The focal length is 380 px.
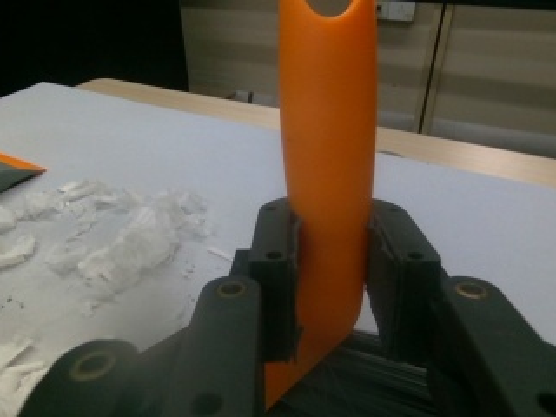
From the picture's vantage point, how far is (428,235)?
290 millimetres

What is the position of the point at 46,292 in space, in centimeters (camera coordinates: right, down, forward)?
(-15.6, 5.7, 26.2)

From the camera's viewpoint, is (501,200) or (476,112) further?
(476,112)

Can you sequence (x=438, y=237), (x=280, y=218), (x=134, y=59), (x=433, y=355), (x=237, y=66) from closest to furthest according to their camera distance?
(x=433, y=355), (x=280, y=218), (x=438, y=237), (x=134, y=59), (x=237, y=66)

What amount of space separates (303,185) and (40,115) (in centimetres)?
54.1

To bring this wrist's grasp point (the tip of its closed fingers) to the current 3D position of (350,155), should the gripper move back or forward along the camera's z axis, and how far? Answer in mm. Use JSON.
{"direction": "back", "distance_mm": 31}

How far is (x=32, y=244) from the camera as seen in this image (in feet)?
0.987

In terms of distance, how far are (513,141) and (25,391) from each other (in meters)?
1.545

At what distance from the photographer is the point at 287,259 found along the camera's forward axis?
0.075 m

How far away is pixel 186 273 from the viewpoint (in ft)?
0.885

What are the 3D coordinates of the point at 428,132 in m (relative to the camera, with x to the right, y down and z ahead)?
(0.591, -0.297, 1.453)

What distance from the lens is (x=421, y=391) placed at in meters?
0.191

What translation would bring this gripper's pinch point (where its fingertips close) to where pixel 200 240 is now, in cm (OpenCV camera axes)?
(-7.4, 1.9, 18.6)

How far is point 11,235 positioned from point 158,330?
0.560 ft

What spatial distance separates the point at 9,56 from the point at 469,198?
3.205ft

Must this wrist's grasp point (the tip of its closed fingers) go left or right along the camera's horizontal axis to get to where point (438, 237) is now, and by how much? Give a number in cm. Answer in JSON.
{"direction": "right", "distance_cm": 11.0}

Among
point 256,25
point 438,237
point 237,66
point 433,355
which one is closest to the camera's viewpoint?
point 433,355

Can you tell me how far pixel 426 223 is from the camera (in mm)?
302

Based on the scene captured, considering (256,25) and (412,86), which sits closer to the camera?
(412,86)

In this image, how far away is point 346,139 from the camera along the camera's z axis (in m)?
0.079

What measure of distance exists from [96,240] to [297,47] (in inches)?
10.80

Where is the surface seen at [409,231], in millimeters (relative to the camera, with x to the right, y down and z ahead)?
(30, 5, 84)

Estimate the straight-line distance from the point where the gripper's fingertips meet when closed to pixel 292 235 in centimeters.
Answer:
2.9

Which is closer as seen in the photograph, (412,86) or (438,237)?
(438,237)

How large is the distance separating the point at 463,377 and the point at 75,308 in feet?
0.823

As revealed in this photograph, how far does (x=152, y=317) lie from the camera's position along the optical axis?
241 millimetres

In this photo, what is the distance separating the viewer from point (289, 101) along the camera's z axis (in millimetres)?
81
